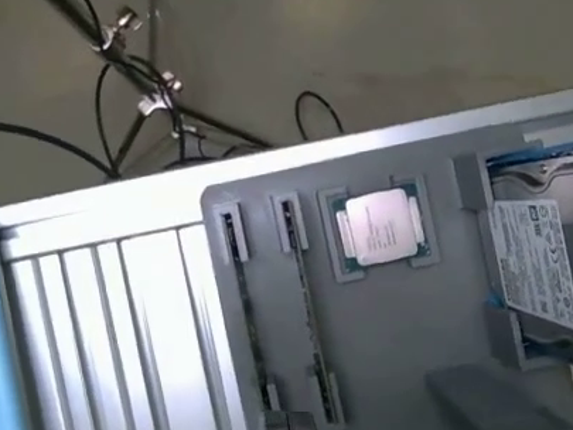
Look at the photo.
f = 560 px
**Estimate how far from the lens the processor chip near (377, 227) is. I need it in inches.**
13.5 in.

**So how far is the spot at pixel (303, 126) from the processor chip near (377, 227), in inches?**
35.0 in.

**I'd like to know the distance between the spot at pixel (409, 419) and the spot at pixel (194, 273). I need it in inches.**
6.5 in.

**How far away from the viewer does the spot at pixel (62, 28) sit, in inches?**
46.8 in.

